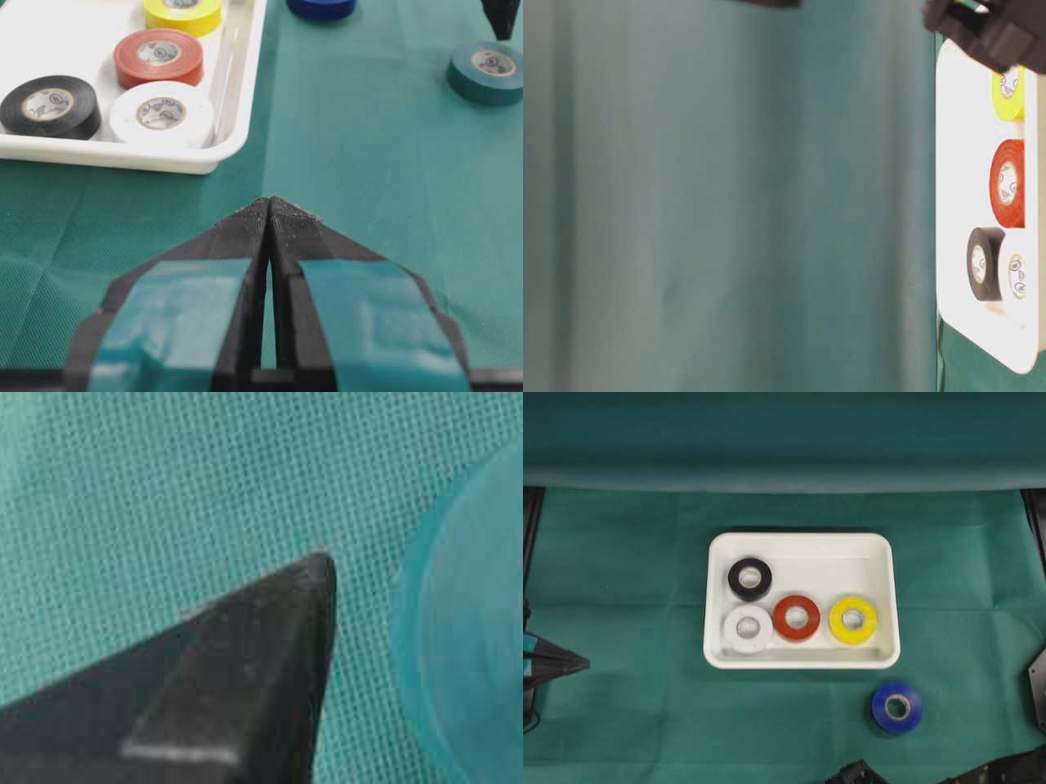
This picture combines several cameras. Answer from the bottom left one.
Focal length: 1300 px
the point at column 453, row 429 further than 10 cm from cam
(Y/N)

Y.

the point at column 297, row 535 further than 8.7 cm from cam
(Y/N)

Y.

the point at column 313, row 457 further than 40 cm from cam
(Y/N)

N.

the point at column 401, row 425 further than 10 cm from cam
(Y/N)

Y.

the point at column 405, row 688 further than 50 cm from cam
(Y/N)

N.

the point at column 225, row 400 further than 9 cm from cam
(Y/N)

Y.

